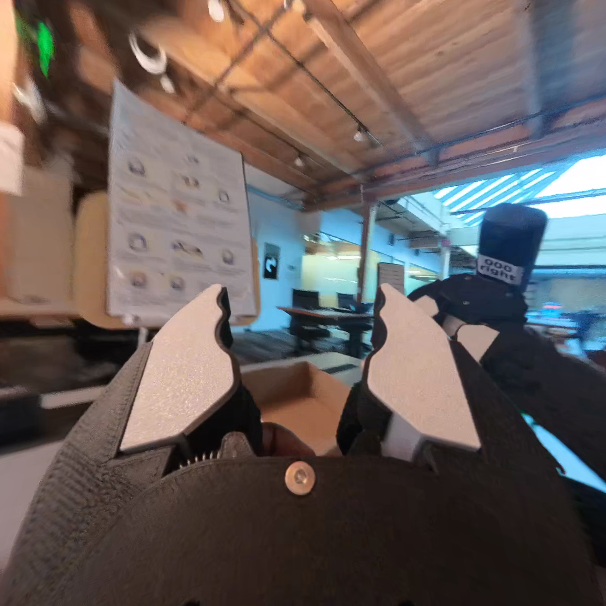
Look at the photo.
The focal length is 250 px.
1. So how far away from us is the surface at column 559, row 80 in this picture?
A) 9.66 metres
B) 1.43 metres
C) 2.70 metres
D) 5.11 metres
C
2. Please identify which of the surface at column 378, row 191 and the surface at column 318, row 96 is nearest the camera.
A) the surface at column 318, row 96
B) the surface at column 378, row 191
A
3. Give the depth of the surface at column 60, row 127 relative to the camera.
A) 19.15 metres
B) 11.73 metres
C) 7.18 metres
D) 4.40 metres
D
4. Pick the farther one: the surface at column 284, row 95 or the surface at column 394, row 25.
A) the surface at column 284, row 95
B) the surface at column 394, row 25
A
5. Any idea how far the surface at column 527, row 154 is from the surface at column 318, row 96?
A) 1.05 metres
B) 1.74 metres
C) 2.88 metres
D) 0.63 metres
C
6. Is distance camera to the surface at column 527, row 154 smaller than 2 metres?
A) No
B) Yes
A
